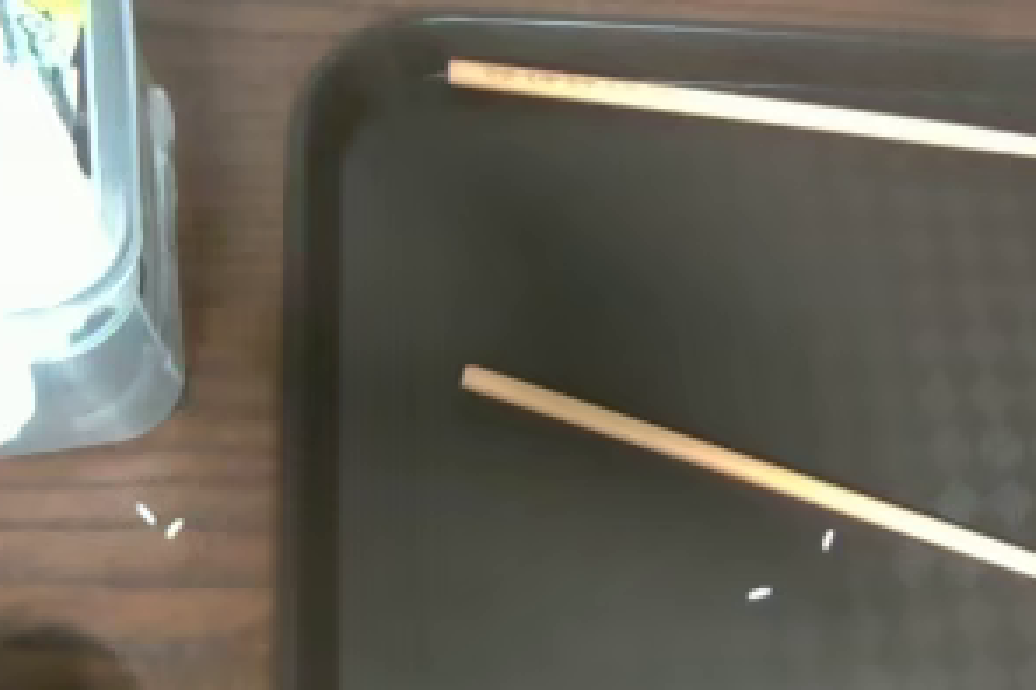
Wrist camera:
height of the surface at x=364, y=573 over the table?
0.0 in
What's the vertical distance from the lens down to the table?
12.3 in
